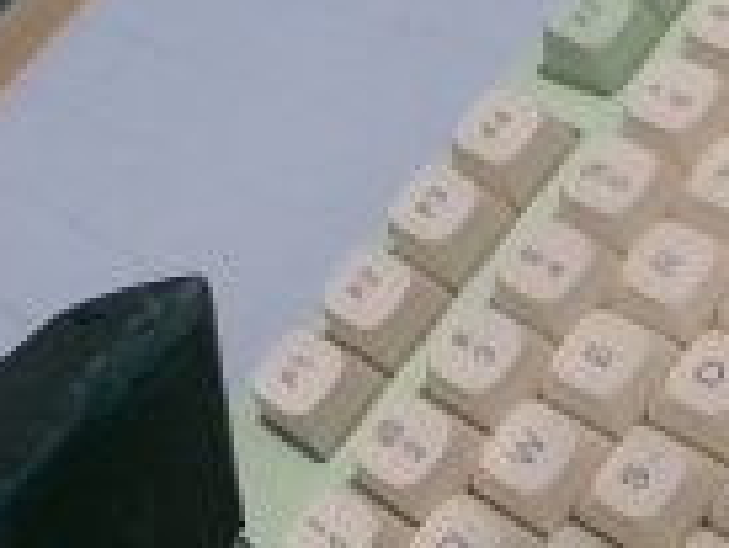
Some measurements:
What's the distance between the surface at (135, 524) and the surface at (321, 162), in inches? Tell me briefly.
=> Roughly 8.7 inches in a straight line.
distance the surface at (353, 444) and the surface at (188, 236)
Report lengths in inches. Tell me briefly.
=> Close to 5.2 inches.
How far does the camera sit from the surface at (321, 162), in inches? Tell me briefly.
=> Looks like 12.1 inches.
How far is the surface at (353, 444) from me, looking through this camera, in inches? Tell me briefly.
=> Depth: 7.8 inches.
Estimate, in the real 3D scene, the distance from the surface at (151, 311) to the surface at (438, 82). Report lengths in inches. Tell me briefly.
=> Around 8.2 inches, point to point.
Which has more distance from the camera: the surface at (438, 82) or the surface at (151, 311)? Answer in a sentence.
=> The surface at (438, 82) is further away.
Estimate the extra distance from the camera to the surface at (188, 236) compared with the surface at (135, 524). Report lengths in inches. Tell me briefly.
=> By about 9.0 inches.
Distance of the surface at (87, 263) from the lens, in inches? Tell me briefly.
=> Maybe 13.2 inches.
